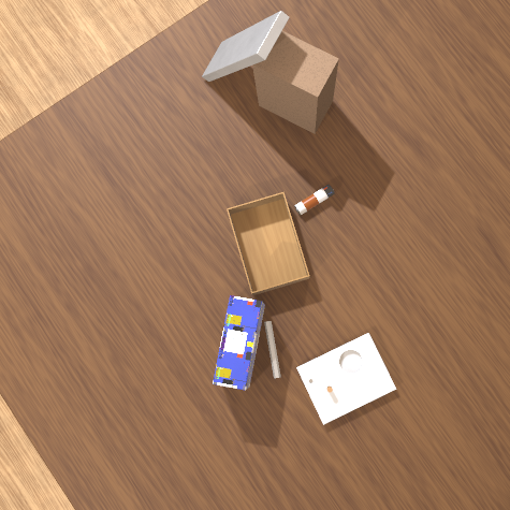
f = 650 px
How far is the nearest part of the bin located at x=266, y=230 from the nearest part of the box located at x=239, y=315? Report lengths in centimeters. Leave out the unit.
0.9

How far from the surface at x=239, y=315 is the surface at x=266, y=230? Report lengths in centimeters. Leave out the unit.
12.9

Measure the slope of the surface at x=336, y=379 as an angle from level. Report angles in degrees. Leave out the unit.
0

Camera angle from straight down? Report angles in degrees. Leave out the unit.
9

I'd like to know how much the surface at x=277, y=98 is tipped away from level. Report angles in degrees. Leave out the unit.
90

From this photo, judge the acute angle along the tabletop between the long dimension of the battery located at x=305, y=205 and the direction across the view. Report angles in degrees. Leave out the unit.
32

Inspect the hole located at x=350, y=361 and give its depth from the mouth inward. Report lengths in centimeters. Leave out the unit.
0.5

